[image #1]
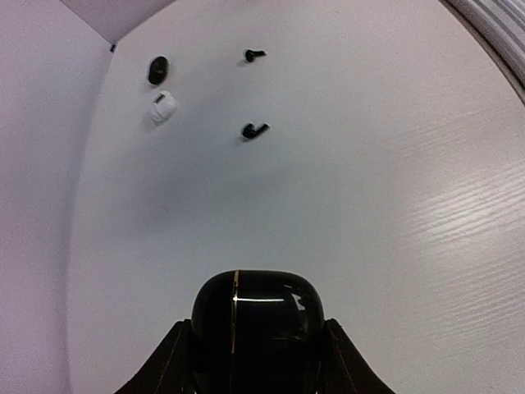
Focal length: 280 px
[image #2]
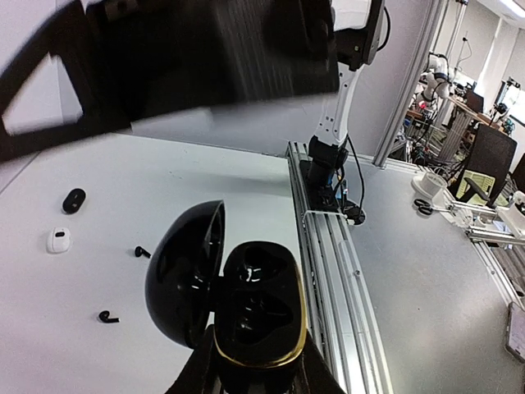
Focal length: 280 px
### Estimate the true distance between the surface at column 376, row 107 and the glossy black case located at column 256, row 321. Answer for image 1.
Looks like 257 mm.

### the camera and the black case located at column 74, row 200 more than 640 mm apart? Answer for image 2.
no

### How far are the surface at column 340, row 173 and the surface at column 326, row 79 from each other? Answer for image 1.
Around 123 mm, point to point.

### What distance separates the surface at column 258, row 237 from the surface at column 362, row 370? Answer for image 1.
~216 mm

